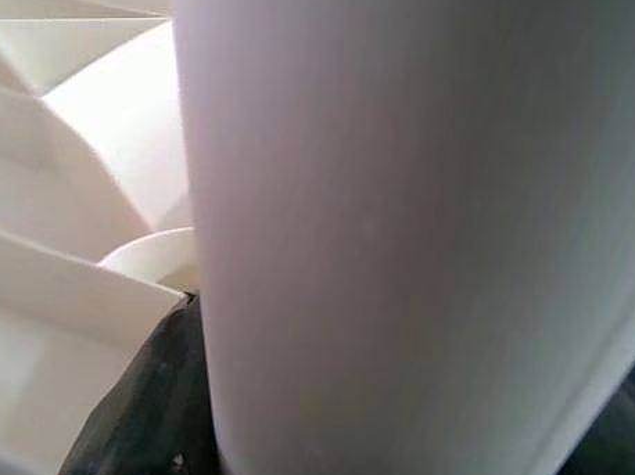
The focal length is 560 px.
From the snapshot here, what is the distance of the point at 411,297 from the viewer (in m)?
0.054

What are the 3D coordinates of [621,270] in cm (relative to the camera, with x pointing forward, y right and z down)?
(5.4, 2.9, 0.3)

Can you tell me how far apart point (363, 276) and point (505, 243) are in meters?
0.013

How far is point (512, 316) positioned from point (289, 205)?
24mm

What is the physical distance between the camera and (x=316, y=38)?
4.6 cm

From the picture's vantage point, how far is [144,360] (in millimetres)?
66

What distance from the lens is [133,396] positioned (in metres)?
0.061

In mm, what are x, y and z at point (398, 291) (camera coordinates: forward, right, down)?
(54, 8, 5)

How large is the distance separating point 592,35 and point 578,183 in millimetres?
12

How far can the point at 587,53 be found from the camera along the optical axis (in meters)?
0.043

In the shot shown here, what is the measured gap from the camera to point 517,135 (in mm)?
46

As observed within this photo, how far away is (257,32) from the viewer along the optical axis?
48 millimetres

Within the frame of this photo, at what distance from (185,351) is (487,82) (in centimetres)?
4.4

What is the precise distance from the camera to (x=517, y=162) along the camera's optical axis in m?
0.047

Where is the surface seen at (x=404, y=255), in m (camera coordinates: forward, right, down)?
(0.052, 0.008, 0.002)

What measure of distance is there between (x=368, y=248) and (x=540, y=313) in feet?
0.060

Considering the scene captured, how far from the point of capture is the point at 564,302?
55 mm
